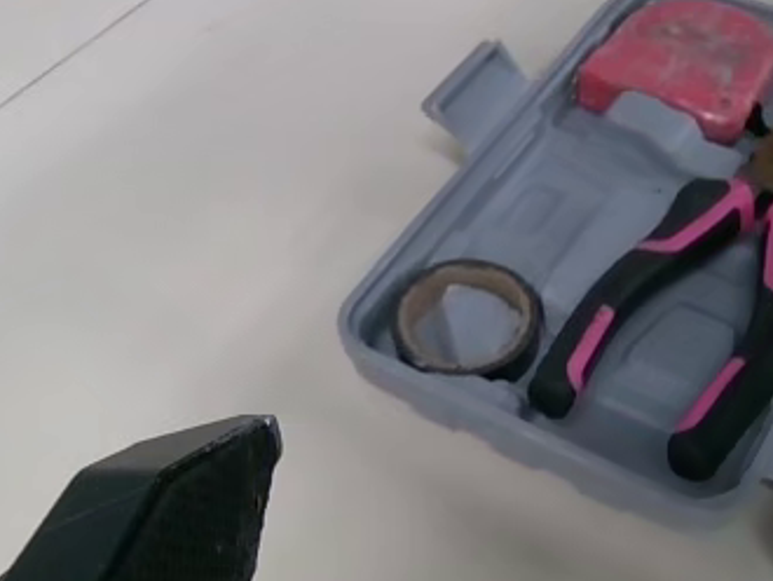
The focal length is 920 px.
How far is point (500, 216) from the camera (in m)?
0.290
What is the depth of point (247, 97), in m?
0.340
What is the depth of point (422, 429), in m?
0.252
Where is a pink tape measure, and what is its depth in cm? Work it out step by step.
Location: (685, 52)
Endpoints: (603, 42), (771, 85)
Span in the image = √((771 − 603)² + (85 − 42)²) = 173 px
Real span ≈ 6.1 cm
Depth = focal length × real span / span in the image = 920 × 6.1 / 173 = 32.4 cm
